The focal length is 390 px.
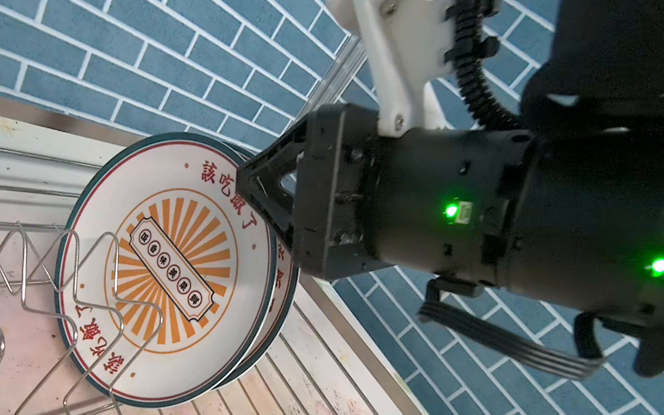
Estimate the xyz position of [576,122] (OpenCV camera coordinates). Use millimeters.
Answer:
(73, -22, 144)

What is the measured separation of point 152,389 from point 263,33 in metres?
0.56

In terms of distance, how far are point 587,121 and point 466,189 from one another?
36 mm

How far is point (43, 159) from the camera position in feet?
1.35

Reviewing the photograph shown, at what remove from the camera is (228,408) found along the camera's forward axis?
32.6 centimetres

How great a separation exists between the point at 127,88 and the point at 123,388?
447 millimetres

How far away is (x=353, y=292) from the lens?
0.77 meters

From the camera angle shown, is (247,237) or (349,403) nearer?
(247,237)

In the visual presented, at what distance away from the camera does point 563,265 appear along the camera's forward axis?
0.14m

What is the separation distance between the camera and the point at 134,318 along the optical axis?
0.853ft

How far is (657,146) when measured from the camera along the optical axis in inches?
5.22

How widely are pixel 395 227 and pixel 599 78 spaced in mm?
73

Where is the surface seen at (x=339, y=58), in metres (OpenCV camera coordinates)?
(0.004, -0.249, 0.817)

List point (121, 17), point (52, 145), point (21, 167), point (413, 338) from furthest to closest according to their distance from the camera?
point (413, 338) > point (121, 17) > point (52, 145) > point (21, 167)

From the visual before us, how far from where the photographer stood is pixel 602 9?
123 millimetres

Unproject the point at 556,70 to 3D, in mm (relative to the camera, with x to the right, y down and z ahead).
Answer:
(60, -33, 132)

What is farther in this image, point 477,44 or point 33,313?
point 33,313

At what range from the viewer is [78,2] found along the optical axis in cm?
45.9

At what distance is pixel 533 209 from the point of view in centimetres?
14.1

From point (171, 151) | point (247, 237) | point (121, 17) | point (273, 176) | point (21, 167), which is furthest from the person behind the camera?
point (121, 17)

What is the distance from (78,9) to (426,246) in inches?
19.71

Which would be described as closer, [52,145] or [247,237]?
[247,237]

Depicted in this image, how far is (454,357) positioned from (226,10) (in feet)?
2.00
